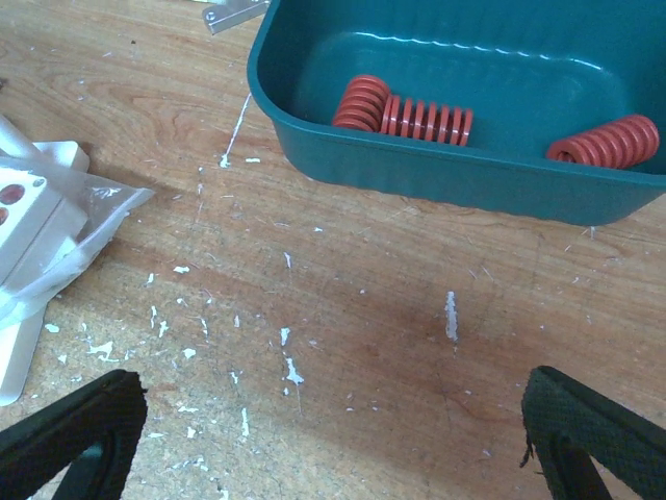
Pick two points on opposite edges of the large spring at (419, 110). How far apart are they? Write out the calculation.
True size ≈ 7.9 cm
Edges: (342, 99), (471, 119)
Size in pixels = √((471 - 342)² + (119 - 99)²) = 131 px
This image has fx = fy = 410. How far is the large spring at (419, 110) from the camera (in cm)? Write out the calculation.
Depth = focal length · true size / size in pixels = 410 · 7.9 / 131 = 24.7 cm
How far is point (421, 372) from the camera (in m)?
0.21
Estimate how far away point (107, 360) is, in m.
0.21
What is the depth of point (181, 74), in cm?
30.4
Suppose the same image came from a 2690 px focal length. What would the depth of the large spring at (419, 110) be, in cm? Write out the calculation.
Depth = focal length · true size / size in pixels = 2690 · 7.9 / 131 = 162.2 cm
